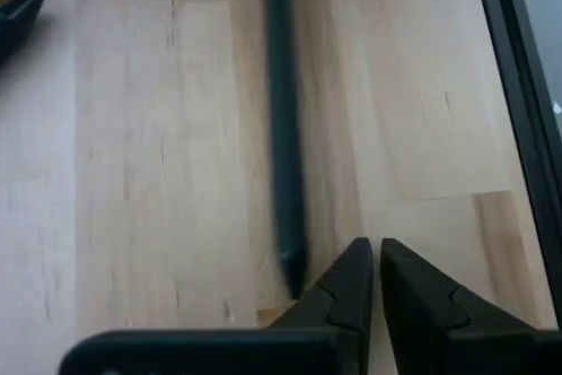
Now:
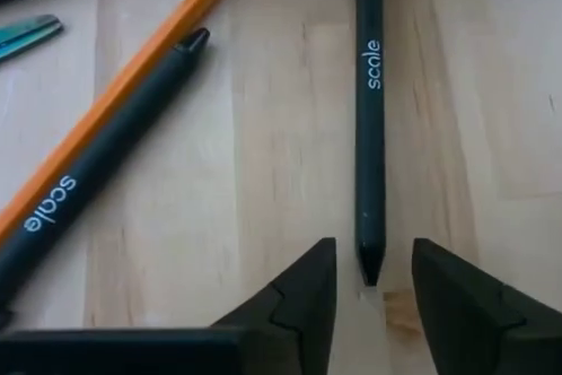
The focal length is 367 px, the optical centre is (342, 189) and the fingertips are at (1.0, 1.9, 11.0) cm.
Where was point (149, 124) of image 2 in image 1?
out of view
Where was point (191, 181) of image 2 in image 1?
[10, 182]
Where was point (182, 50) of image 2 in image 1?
out of view
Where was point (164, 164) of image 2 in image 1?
out of view
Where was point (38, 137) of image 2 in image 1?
out of view
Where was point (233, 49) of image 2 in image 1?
[77, 22]
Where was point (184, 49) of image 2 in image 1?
[2, 16]
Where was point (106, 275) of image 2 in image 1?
out of view
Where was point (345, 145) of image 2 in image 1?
[219, 139]
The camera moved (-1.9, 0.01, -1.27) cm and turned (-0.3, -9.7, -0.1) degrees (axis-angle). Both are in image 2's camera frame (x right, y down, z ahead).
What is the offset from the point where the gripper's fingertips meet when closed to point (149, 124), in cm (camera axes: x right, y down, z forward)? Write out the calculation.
Same point in image 1: out of view, so can't triangulate
Estimated depth ≈ 11.9 cm
Right of the camera = (x - centre x) · depth / focal length = (149 - 342) · 11.9 / 367 = -6.3 cm
Down from the camera = (y - centre y) · depth / focal length = (124 - 189) · 11.9 / 367 = -2.1 cm
From the fingertips = (right, down, depth) - fingertips = (-6.3, -2.1, 11.9) - (1.0, 1.9, 11.0) = (-7.3, -4.0, 0.9) cm
Between the fingers? no
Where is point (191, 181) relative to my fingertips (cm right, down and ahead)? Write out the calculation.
Same point in image 1: (10, 182)
Lens distortion: small
Without the rotation = (10, 182) rotated by (0.3, 9.7, 0.1) degrees = (109, 181)
Shift in x = 109 - 191 = -82 px
Pixels from centre = 109 - 342 = -233 px
Depth = (focal length · move right - pixels from centre · move ahead) / shift = (367 · (-1.9) - (-233) · (-1.27)) / (-82) = (-697.3 - 295.91) / (-82) = -993.21 / (-82) = 12.1 cm
Right of the camera = (x - centre x) · depth / focal length = (191 - 342) · 12.1 / 367 = -5.0 cm
Down from the camera = (y - centre y) · depth / focal length = (181 - 189) · 12.1 / 367 = -0.3 cm
From the fingertips = (right, down, depth) - fingertips = (-5.0, -0.3, 12.1) - (1.0, 1.9, 11.0) = (-6.0, -2.2, 1.1) cm
Between the fingers? no
